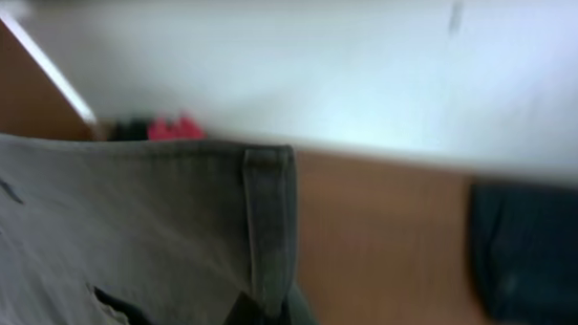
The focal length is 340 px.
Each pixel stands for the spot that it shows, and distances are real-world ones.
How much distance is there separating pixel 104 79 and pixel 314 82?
62.7cm

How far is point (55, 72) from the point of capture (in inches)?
39.08

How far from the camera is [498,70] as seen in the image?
572 millimetres

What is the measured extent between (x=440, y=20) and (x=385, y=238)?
398 millimetres

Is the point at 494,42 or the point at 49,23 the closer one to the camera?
the point at 494,42

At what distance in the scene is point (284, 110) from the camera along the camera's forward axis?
80.5cm

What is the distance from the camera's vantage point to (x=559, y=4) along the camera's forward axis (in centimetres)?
47.9

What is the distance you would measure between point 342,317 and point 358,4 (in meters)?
0.529

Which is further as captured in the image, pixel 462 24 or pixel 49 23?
pixel 49 23

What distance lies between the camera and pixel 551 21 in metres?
0.496

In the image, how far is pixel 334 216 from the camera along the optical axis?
732 mm

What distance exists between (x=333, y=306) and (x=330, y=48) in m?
0.471

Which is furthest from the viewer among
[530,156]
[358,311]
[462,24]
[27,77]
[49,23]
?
[27,77]

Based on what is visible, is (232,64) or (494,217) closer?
(494,217)

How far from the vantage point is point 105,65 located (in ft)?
2.947

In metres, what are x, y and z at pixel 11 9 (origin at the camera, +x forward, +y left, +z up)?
(0.850, 0.722, 0.397)

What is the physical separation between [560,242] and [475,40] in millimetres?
359

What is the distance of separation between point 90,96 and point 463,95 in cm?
102.9

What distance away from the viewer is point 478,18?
1.712ft

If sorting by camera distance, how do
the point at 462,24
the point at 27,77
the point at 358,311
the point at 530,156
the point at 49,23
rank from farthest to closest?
1. the point at 27,77
2. the point at 49,23
3. the point at 530,156
4. the point at 358,311
5. the point at 462,24

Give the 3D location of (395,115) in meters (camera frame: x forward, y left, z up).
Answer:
(0.710, -0.218, 0.095)

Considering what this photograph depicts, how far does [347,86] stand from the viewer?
693 millimetres

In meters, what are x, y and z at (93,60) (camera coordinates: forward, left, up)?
(0.896, 0.527, 0.277)
